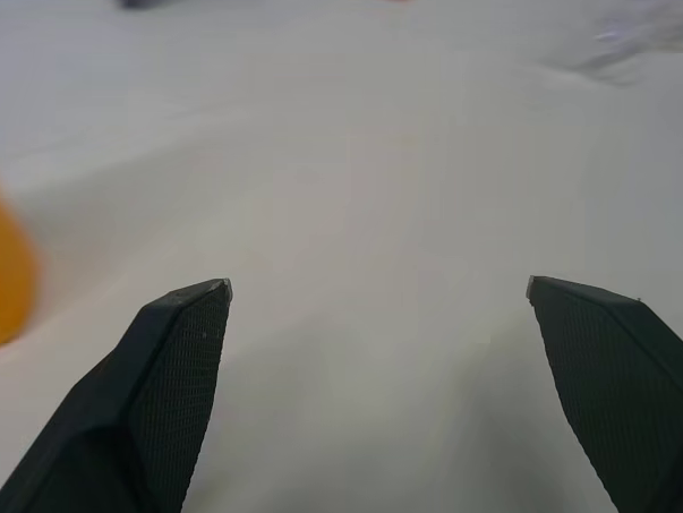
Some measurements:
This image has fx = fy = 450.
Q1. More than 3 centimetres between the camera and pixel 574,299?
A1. Yep

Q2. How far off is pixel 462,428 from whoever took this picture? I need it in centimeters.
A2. About 11.3 centimetres

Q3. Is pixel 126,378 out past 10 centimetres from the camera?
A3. Nope

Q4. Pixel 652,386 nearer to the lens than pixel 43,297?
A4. Yep

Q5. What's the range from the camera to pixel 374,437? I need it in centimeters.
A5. About 11.1 centimetres

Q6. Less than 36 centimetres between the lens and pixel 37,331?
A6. Yep

